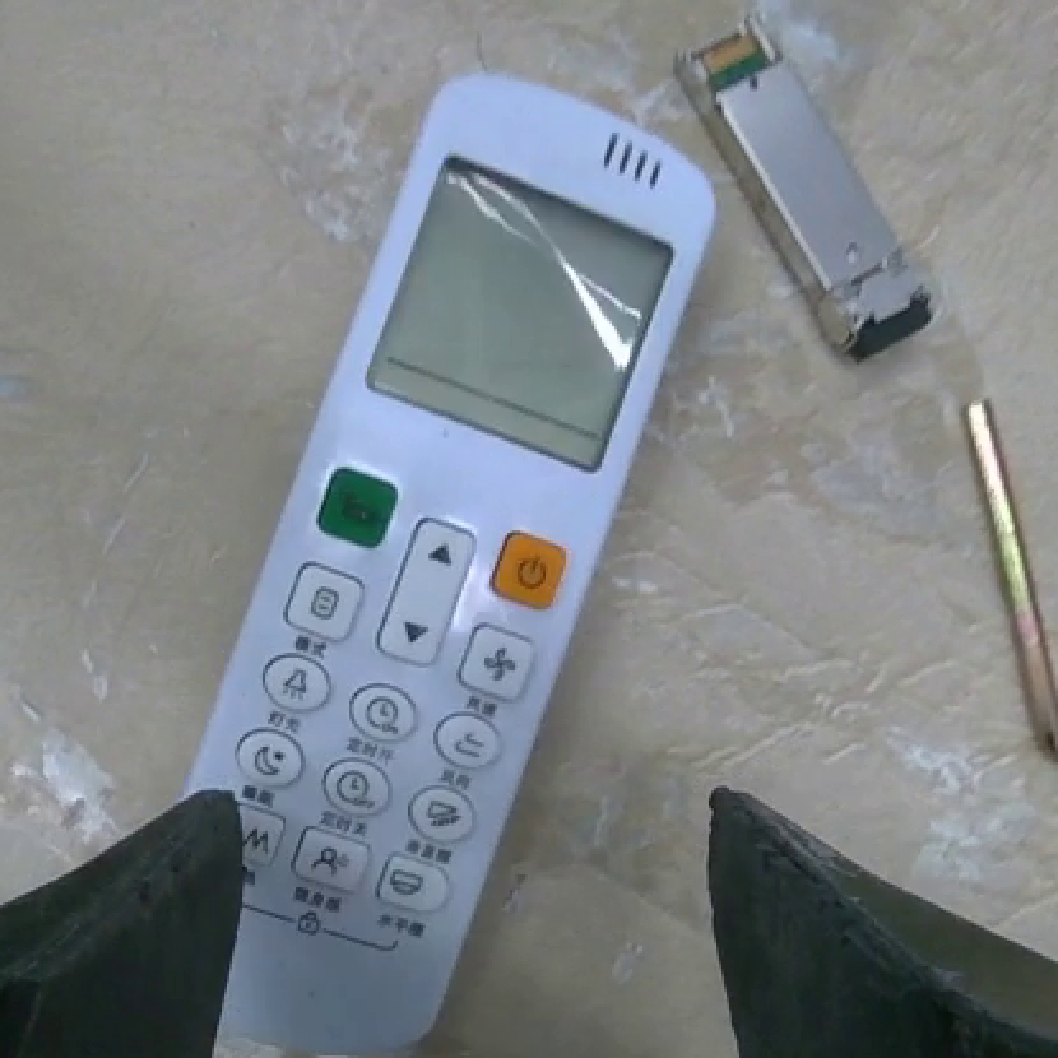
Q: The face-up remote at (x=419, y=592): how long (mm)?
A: About 147 millimeters
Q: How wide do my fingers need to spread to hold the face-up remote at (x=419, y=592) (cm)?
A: About 4.5 centimeters
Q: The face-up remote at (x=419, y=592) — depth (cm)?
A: About 15.9 centimeters
